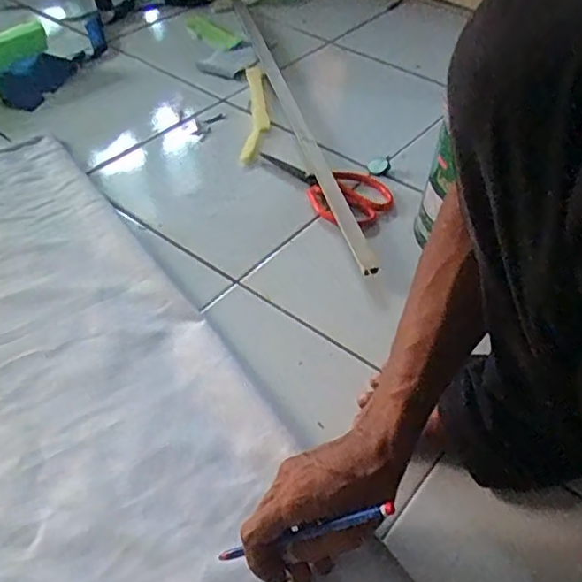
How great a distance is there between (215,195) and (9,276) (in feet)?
0.889

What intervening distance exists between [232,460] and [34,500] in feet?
0.557

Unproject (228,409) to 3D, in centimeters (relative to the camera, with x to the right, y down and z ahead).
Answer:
(-6.0, 11.3, 58.6)

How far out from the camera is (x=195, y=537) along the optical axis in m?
0.505

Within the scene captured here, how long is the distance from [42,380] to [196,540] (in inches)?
8.97

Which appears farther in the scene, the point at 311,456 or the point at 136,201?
the point at 136,201

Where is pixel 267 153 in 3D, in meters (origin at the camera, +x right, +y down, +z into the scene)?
(-0.033, -0.193, 0.865)

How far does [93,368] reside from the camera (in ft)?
2.030

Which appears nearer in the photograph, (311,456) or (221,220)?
(311,456)

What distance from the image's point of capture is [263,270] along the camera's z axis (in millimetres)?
727

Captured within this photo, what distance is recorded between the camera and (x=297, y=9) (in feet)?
3.941

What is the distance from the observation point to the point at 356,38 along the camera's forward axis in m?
1.178

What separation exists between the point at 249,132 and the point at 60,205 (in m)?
0.294

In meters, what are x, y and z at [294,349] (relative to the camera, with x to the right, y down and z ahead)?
(0.004, 0.062, 0.647)

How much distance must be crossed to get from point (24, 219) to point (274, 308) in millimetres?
335

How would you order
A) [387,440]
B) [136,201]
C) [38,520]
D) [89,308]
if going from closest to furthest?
[387,440], [38,520], [89,308], [136,201]

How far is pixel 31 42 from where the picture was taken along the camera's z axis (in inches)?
38.45

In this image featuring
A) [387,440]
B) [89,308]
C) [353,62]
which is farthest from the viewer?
[353,62]

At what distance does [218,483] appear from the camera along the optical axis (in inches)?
21.17

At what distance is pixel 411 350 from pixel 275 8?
942 mm

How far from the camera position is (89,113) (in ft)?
3.240

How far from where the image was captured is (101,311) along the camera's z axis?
0.667 metres

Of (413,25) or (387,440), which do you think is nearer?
(387,440)
